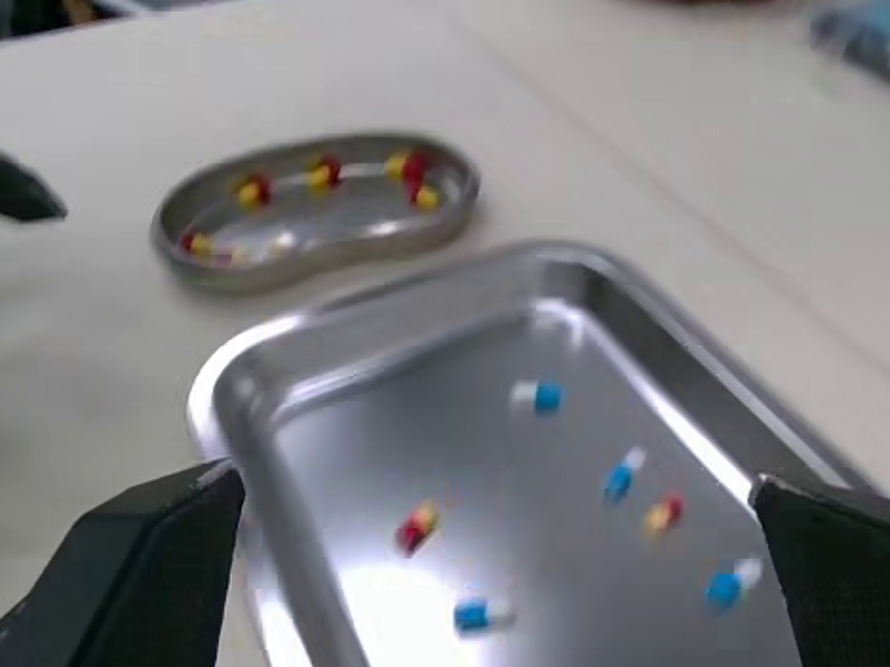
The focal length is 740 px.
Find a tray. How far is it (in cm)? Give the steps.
Location: (261, 219)
Edge pixels: (159, 245), (475, 168)
Span in pixels = √((475 − 159)² + (245 − 168)²) = 325 px
Actual span ≈ 17.6 cm
Depth = focal length × actual span / span in pixels = 740 × 17.6 / 325 = 40.1 cm
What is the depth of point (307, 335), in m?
0.339
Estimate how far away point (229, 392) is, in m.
0.316
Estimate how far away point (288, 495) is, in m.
0.290
